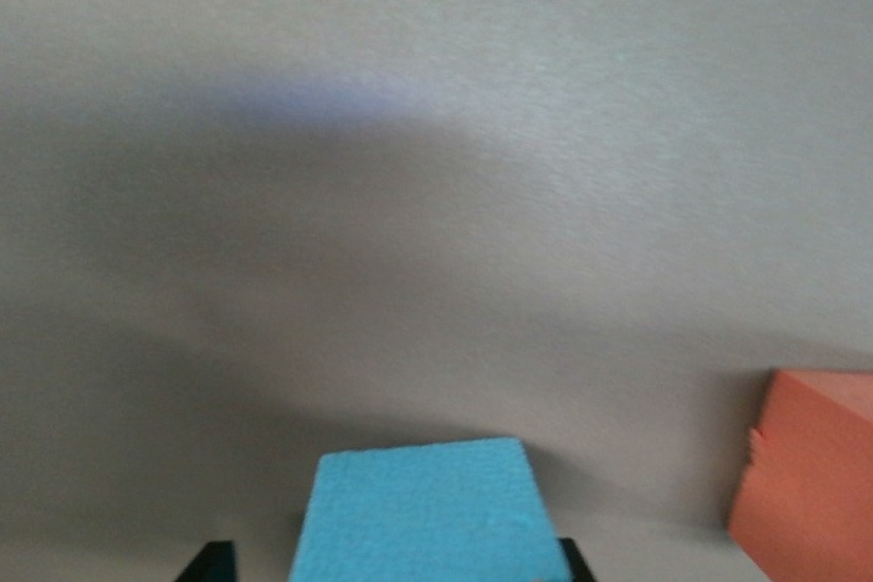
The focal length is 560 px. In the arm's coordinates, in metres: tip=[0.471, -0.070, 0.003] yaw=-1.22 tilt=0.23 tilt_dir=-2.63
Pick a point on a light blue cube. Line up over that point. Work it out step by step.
Light blue cube: at (426, 562)
Where the gripper would land: (392, 530)
Gap right in the picture ≈ 0.009 m
Gap up in the picture ≈ 0.028 m, ignoring height (the point only appears below the landing spot because of the viewpoint)
Picture right, in the arm's axes = (cos(yaw), sin(yaw)) = (cos(-1.22), sin(-1.22)) = (0.344, -0.939)
Picture up, in the arm's axes = (-sin(yaw), cos(yaw)) = (0.939, 0.344)
Move = gap right · picture right + gap up · picture up = 0.009 · (0.344, -0.939) + 0.028 · (0.939, 0.344) = (0.029, 0.001) m
Goal = tip + move = (0.471, -0.070) + (0.029, 0.001) = (0.500, -0.069) m
Length of the move = √(0.029² + 0.001²) = 0.029 m
Lined up already (within 0.02 m)? 0.029 ≥ 0.02, so no
